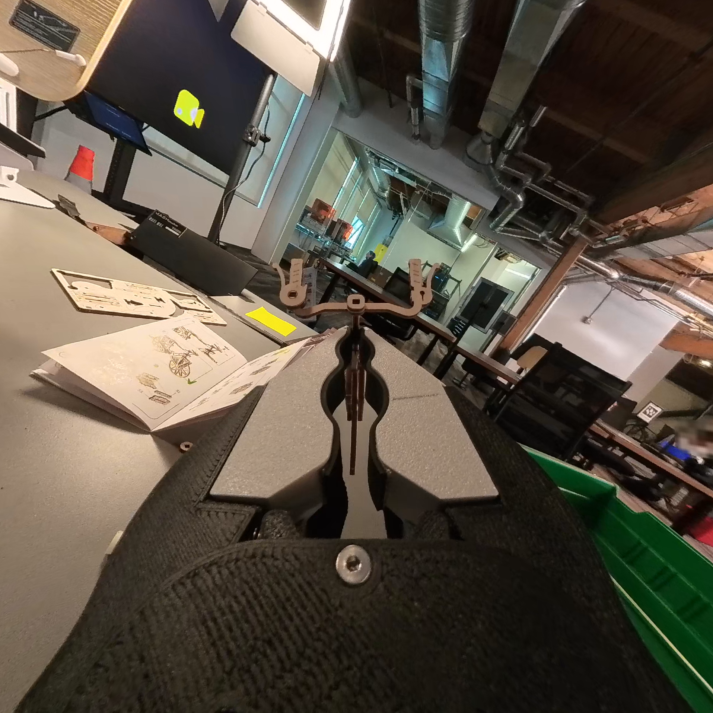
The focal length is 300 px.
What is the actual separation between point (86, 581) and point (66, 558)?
0.047 ft

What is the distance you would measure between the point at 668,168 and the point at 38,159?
17.644ft

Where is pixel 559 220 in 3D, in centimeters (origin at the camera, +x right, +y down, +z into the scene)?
(304.2, -202.9, 452.0)

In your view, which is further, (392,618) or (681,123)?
(681,123)

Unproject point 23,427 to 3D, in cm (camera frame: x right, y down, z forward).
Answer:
(-19.0, 4.1, 17.0)

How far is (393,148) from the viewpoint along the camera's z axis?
15.140 feet

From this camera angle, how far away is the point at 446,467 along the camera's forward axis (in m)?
0.071

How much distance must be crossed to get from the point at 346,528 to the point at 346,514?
0.012m

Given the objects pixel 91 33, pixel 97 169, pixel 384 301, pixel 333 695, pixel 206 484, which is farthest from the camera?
pixel 97 169

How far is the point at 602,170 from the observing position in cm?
378.1

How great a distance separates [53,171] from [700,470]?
5.282 m

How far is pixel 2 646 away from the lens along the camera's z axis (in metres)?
0.104

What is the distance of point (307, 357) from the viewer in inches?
4.34

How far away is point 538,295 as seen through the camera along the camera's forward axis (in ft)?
14.969

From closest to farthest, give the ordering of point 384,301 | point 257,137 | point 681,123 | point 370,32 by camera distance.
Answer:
point 257,137 < point 384,301 < point 681,123 < point 370,32

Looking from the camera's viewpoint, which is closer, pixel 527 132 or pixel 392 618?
pixel 392 618

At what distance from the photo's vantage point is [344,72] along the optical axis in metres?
3.823

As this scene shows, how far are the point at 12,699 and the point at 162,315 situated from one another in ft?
1.078

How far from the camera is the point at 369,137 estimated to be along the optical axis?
466.9 cm

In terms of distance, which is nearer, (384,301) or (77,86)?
(77,86)

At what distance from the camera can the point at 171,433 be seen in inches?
8.61

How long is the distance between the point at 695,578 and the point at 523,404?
5.839 feet

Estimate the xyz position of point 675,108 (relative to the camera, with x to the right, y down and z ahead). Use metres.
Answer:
(2.934, -2.280, 2.769)
